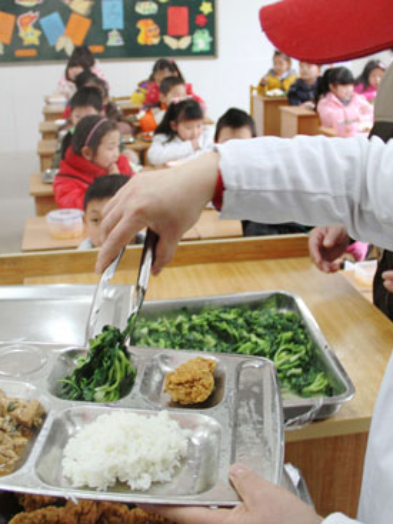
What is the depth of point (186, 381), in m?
1.30
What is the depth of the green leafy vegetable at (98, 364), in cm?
135.0
